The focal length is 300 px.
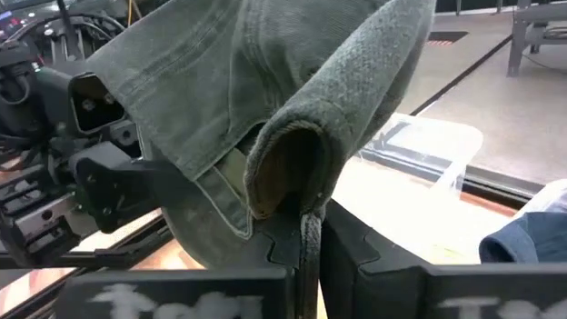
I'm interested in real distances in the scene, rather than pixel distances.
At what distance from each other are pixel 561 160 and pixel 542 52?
5.905ft

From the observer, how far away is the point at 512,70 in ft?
8.58

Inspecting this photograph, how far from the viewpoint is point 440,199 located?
33.9 centimetres

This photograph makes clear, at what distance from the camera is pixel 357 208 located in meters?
0.55

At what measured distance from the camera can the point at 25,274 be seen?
0.62 metres

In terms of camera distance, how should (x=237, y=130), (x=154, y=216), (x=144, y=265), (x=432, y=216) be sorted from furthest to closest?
(x=154, y=216) → (x=144, y=265) → (x=432, y=216) → (x=237, y=130)

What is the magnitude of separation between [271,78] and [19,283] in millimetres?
763

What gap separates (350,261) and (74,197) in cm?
20.0

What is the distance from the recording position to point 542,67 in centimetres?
257.1

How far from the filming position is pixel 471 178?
1.700 feet

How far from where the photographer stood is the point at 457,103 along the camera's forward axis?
248.5cm

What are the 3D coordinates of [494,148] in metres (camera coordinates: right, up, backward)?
(1.365, 0.070, -1.894)

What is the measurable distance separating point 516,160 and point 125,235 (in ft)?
6.79

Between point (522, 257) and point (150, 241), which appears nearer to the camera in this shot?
point (522, 257)

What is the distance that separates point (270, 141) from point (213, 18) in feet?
0.35

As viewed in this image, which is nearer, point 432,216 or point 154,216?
point 432,216

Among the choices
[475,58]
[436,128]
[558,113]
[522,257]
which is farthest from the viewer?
[475,58]

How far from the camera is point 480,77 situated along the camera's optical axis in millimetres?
2743

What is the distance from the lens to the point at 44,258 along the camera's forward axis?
179mm

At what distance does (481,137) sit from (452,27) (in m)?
4.76

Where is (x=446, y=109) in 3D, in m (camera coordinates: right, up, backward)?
(1.359, 0.417, -2.450)

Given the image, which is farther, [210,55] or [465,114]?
[465,114]

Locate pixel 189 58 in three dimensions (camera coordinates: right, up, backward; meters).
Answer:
(-0.049, 0.053, -0.155)
